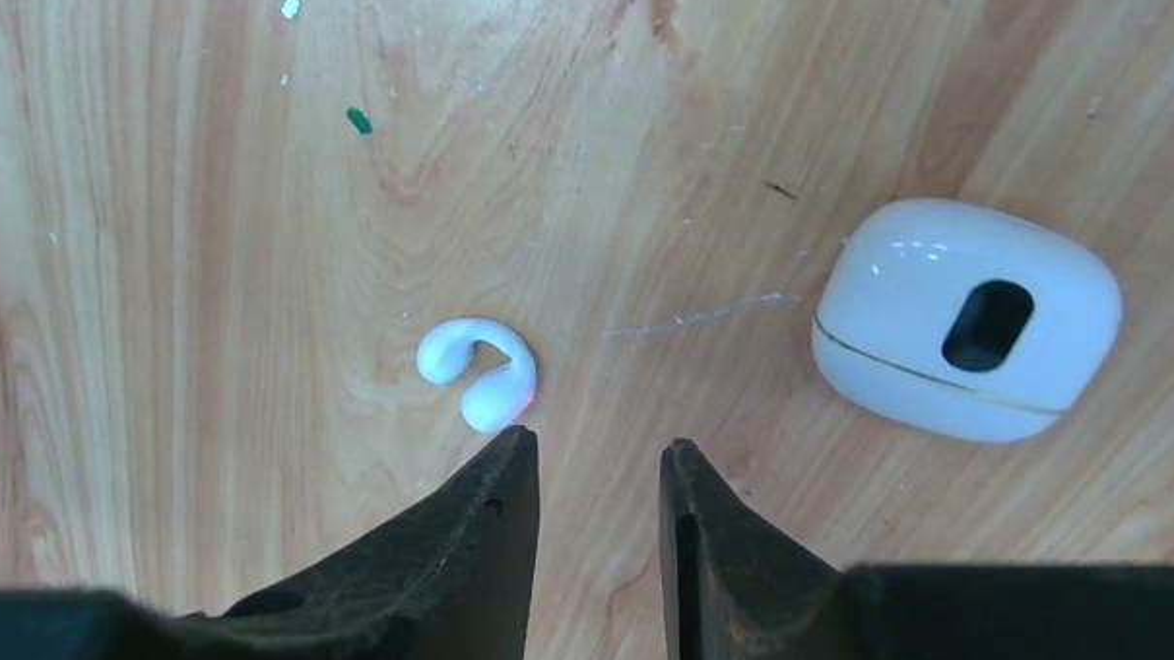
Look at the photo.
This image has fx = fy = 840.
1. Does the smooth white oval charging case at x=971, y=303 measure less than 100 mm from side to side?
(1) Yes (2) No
(1) Yes
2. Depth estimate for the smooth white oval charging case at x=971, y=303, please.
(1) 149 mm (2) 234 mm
(1) 149 mm
